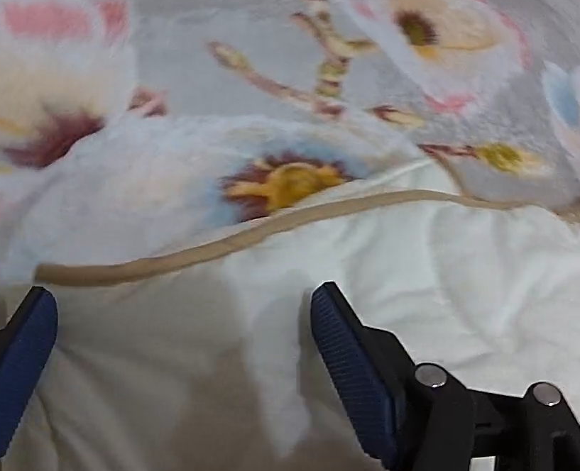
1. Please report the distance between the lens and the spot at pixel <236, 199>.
About 195 mm.
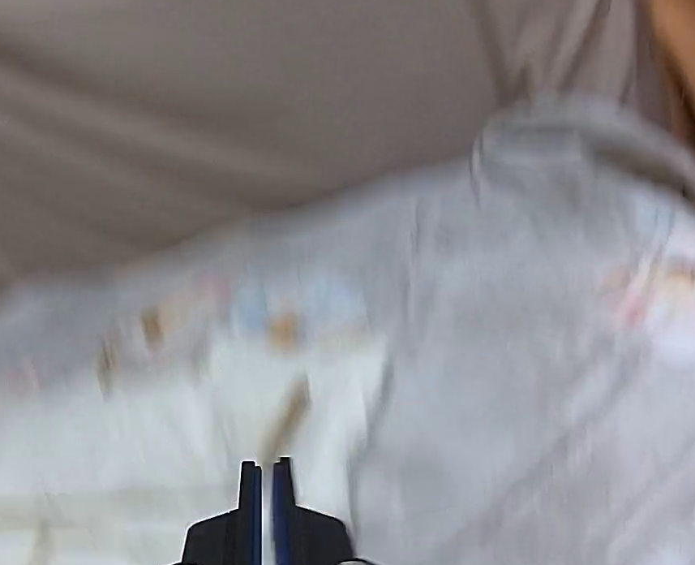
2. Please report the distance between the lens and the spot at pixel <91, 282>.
About 828 mm.
